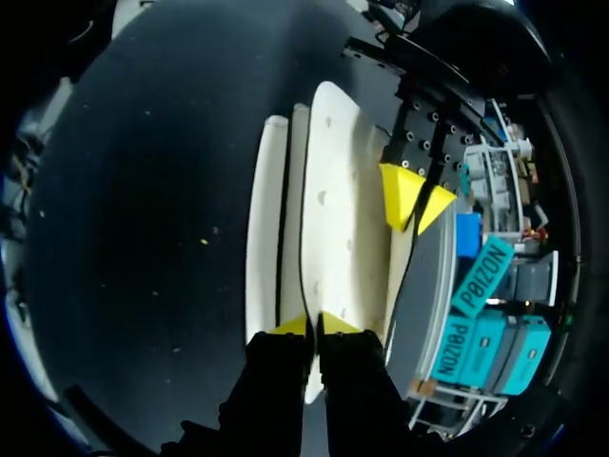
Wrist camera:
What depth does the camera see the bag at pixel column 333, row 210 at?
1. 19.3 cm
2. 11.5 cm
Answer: 2
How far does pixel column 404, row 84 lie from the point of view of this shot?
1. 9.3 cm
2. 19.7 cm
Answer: 1
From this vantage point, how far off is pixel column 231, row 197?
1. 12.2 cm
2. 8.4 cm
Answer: 1
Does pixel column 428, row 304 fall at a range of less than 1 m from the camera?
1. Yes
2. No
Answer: 1
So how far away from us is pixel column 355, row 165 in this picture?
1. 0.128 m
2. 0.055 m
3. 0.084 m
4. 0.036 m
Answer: 1
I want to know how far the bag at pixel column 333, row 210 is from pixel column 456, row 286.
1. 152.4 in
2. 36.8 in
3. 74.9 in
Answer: 2
